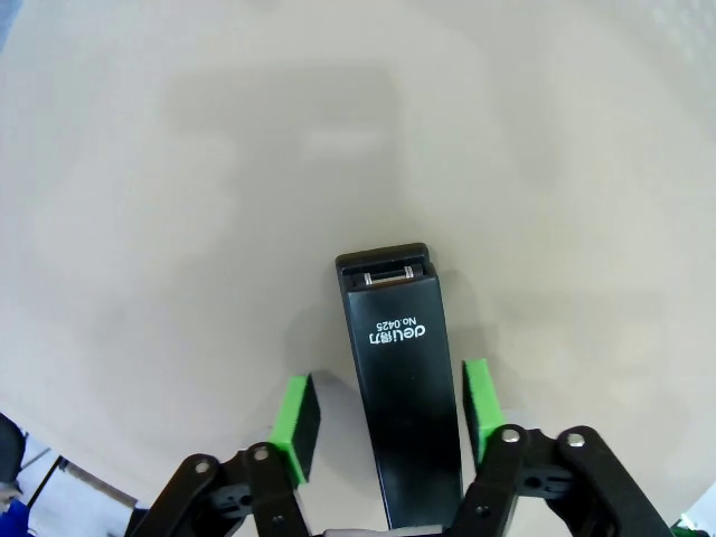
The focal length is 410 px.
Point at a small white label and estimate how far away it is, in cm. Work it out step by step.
Position in the image: (396, 330)
Endpoints: (371, 334), (424, 327)
Apparent size = sqrt((424 - 371)^2 + (334 - 327)^2) = 53 px
Real size: about 1.5 cm
Depth = focal length * real size / apparent size = 410 * 1.5 / 53 = 11.6 cm
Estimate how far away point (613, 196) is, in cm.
14.1
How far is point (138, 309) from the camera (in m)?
0.15
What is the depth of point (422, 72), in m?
0.12
